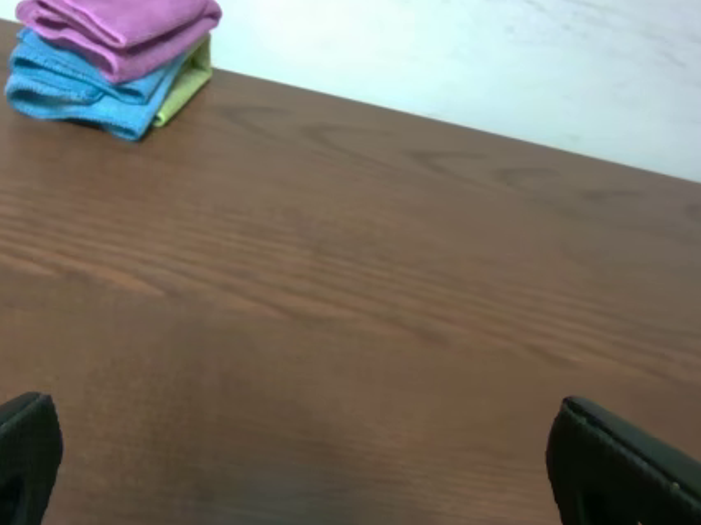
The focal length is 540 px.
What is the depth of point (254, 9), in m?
0.58
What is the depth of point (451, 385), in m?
0.32
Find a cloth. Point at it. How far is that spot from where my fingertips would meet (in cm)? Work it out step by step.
Where the fingertips would meet: at (295, 424), depth ~ 9.5 cm
Cloth: at (56, 91), depth ~ 41.8 cm
Forward = object depth - fingertip depth = 41.8 - 9.5 = 32.3 cm
Right of the fingertips ~ -19.1 cm
Down from the fingertips ~ -14.7 cm
Distance = sqrt(forward**2 + right**2 + down**2) = sqrt(32.3**2 + (-19.1)**2 + (-14.7)**2) = 40.3 cm
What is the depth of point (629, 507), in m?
0.07
